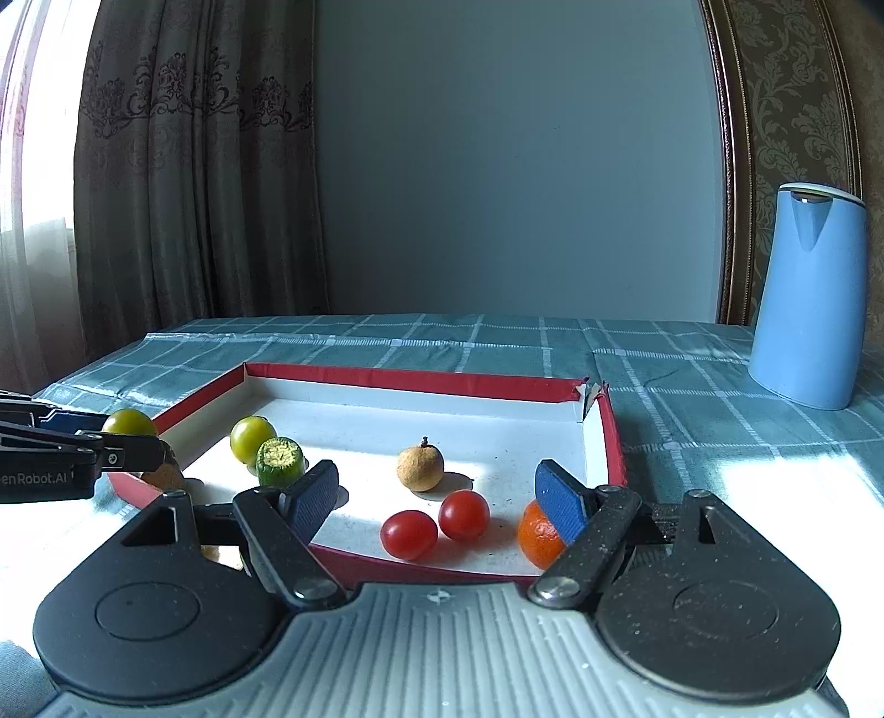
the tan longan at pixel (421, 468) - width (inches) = 1.2
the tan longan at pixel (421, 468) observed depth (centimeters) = 23.6
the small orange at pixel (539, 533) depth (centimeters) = 17.2
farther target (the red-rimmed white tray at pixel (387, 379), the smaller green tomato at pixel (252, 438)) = red-rimmed white tray
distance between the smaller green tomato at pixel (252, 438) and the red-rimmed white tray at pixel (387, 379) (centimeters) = 12.3
